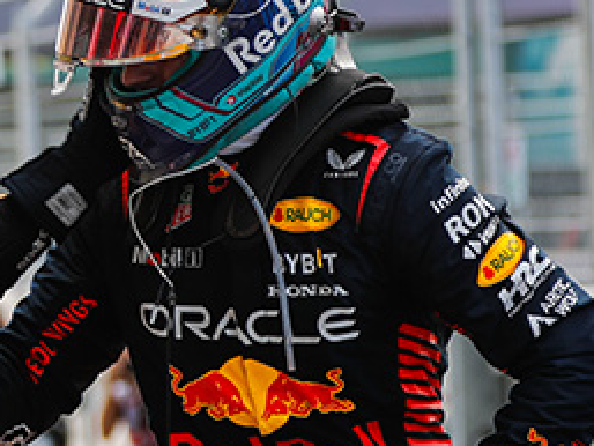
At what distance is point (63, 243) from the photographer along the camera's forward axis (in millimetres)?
7167

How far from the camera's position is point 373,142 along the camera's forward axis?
6.38m

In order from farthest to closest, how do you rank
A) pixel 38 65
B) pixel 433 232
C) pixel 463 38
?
pixel 38 65 → pixel 463 38 → pixel 433 232

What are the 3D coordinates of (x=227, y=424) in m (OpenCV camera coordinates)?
(-0.10, 0.28, 6.42)

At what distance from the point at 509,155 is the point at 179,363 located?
56.7 feet

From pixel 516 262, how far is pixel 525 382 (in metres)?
0.16

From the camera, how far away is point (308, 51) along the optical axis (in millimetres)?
6553

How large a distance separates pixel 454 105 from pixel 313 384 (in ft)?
71.3

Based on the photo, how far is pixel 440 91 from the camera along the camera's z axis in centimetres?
2956

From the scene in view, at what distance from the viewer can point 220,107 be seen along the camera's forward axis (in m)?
6.43

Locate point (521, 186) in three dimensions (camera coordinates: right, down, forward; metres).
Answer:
(1.20, -0.20, 24.32)

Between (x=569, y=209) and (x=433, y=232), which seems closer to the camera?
(x=433, y=232)

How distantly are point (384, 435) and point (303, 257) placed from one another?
0.27 meters

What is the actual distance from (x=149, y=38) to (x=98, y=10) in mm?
109

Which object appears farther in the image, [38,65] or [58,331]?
[38,65]

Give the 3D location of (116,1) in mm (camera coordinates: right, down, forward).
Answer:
(-255, -314, 6428)

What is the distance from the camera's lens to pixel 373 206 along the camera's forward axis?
6279mm

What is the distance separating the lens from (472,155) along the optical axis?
22.9 meters

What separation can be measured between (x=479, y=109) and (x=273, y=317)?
56.9 ft

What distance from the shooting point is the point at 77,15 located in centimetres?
652

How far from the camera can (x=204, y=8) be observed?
6367 millimetres

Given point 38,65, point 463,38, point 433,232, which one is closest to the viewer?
point 433,232
